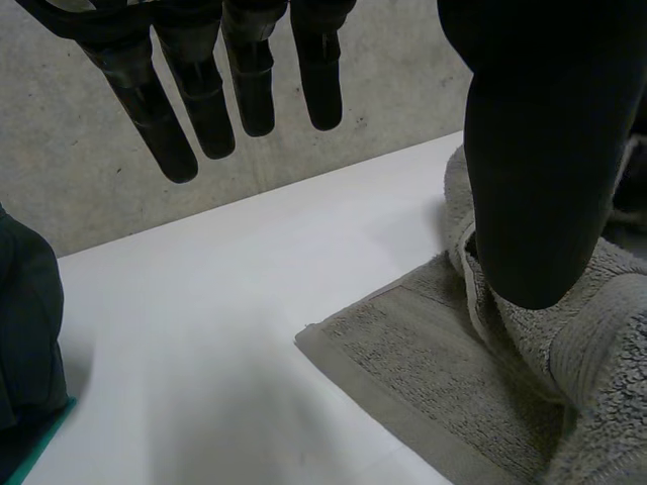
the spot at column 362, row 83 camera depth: 71.7 centimetres
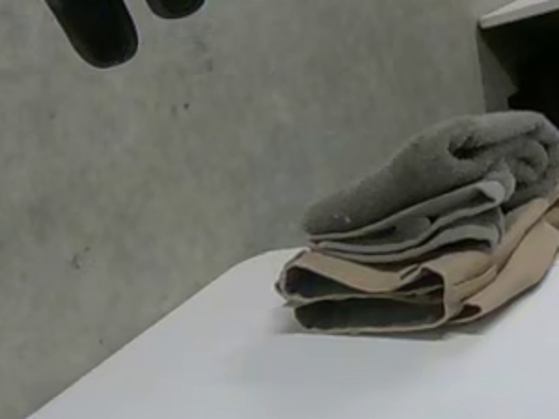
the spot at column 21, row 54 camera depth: 77.2 centimetres
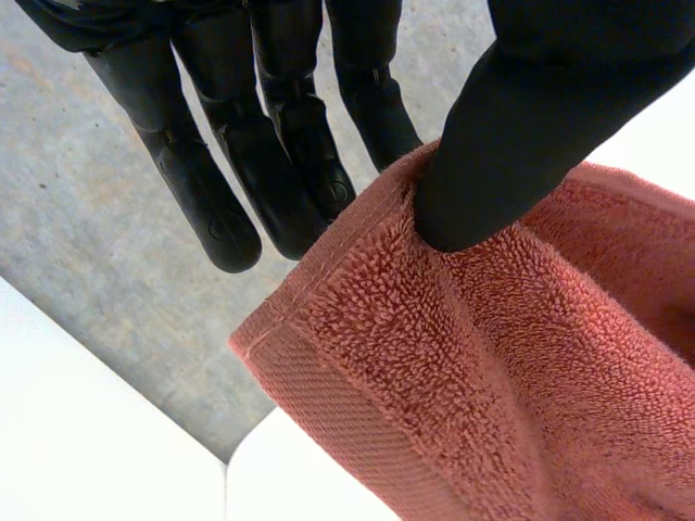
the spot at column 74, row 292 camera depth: 59.9 centimetres
